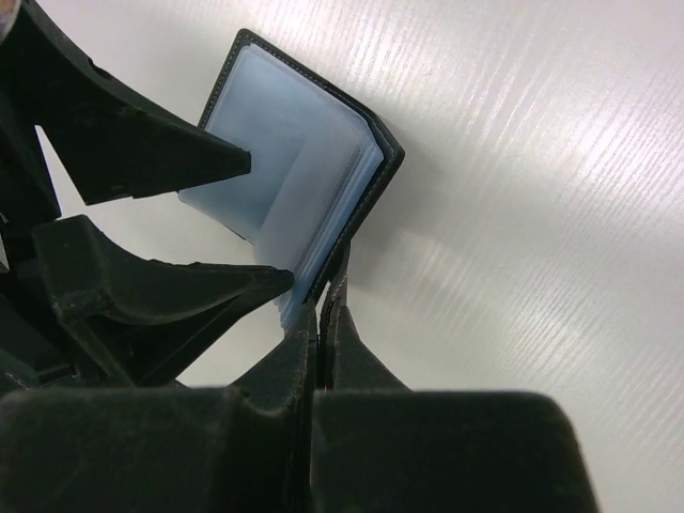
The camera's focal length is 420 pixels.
Q1. If I'm looking through this camera, how far away is the spot at pixel column 643, row 158?
A1. ~7.3 inches

Q2. I want to know how far the spot at pixel column 91, row 183 is from the camera.
A2. ~6.9 inches

Q3. The spot at pixel column 390, row 207 and the spot at pixel column 281, row 306: which one is nearer to the camera?
A3. The spot at pixel column 281, row 306

Q4. Does the camera see the spot at pixel column 105, row 220 at a greater distance than the spot at pixel column 416, row 351?
A4. Yes

